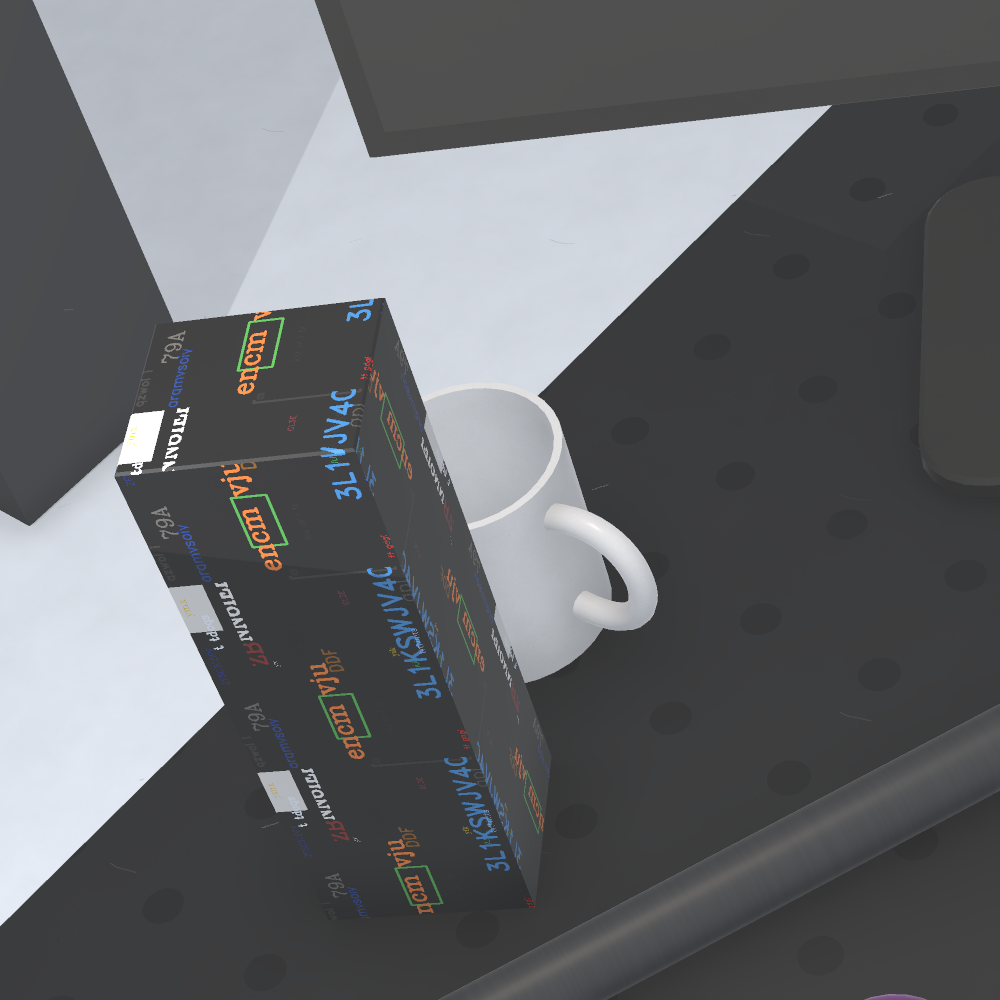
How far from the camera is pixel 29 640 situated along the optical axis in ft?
7.501

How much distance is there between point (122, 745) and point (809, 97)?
1311mm

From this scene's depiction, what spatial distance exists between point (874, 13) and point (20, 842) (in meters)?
1.355

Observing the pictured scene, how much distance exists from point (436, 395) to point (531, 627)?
0.293 ft

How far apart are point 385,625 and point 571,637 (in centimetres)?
17.3

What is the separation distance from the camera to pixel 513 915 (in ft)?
3.016

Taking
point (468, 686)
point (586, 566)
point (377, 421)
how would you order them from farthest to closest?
point (586, 566)
point (468, 686)
point (377, 421)

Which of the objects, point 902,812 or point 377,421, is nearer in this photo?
point 377,421

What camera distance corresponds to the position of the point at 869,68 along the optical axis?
0.964 metres

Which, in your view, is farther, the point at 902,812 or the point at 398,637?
the point at 902,812

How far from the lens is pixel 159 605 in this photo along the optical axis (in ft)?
7.473

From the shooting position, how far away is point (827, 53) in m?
0.961

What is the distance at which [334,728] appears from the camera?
0.860 metres

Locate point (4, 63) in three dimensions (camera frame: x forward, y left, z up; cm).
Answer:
(218.5, 38.9, 34.3)

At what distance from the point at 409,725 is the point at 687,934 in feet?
0.365

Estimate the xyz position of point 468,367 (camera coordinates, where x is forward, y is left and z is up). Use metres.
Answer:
(2.390, 0.027, 0.114)

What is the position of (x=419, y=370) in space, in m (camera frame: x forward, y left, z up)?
(2.403, 0.069, 0.112)

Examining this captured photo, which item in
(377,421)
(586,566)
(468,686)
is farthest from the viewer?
(586,566)

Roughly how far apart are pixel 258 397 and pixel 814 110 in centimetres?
179.1

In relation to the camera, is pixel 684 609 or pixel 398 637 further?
pixel 684 609

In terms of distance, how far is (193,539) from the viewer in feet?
2.635

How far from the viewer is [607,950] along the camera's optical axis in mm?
871

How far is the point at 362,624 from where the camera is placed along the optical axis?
0.823 metres
